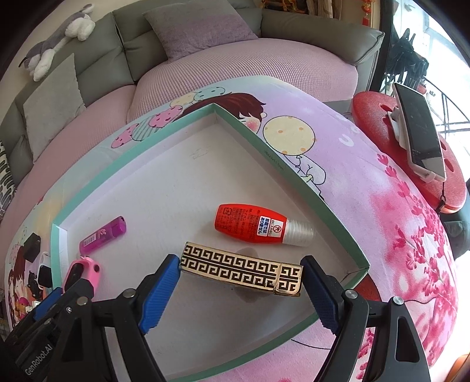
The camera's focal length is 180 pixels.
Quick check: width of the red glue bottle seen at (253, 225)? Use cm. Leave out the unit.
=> 2.6
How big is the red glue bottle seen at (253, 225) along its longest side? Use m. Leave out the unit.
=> 0.075
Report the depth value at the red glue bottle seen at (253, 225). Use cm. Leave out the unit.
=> 12.9
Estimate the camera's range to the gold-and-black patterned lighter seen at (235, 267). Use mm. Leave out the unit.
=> 108
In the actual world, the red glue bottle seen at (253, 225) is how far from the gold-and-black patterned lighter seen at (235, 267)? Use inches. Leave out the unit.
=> 1.4
